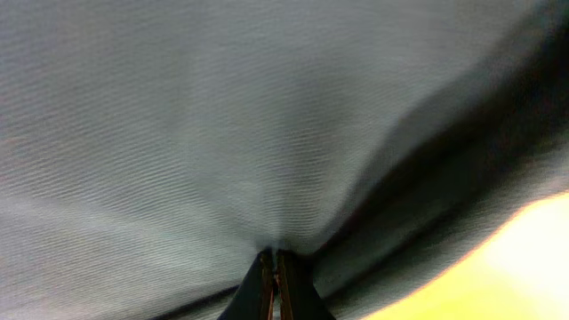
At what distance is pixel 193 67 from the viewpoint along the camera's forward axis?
0.061 m

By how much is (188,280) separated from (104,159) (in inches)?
1.85

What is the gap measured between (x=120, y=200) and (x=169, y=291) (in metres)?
0.037

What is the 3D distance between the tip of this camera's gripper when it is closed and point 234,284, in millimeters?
17

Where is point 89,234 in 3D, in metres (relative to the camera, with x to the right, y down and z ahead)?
(-0.051, 0.020, 0.076)

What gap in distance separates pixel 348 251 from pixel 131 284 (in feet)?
0.228

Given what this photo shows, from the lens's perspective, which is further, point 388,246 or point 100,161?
point 388,246

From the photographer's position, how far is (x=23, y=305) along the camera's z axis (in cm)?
8.4

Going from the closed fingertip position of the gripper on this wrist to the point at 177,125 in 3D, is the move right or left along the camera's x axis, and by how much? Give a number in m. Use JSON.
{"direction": "left", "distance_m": 0.024}

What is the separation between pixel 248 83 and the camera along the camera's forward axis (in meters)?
0.064

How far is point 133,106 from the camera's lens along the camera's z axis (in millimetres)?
62

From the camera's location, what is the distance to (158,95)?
6.2 centimetres

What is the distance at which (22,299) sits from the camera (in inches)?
3.27

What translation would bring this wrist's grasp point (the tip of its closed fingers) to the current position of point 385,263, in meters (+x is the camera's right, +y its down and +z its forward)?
(0.035, 0.000, 0.002)

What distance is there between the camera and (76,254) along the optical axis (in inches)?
3.09

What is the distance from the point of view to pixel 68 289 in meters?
0.084

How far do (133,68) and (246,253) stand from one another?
0.061 m

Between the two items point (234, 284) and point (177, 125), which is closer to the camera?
point (177, 125)

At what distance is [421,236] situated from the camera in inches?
3.75

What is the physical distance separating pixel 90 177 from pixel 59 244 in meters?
0.024

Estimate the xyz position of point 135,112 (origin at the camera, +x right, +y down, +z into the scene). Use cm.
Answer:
(-3.2, -1.0, 6.3)

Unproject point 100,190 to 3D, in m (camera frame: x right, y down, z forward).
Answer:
(-0.045, 0.008, 0.070)

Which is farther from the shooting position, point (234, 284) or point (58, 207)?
point (234, 284)
